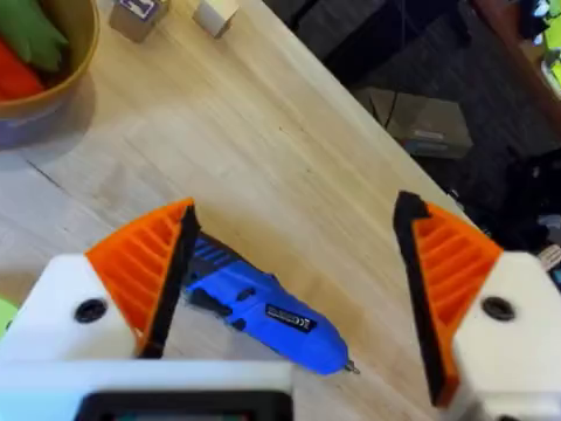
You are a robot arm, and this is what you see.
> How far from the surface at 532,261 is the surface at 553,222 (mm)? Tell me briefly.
Just about 2099 mm.
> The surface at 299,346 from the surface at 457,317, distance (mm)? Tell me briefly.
About 254 mm.
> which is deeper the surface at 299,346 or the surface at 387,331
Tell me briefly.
The surface at 387,331, I'd say.
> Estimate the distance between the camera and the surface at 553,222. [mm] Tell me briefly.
1892 mm, roughly.
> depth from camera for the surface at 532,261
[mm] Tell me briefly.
Roughly 129 mm.
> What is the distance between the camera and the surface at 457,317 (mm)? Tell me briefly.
I'd say 116 mm.
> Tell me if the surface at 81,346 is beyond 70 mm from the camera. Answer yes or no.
Yes
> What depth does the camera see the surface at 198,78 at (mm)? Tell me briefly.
It's roughly 426 mm from the lens.
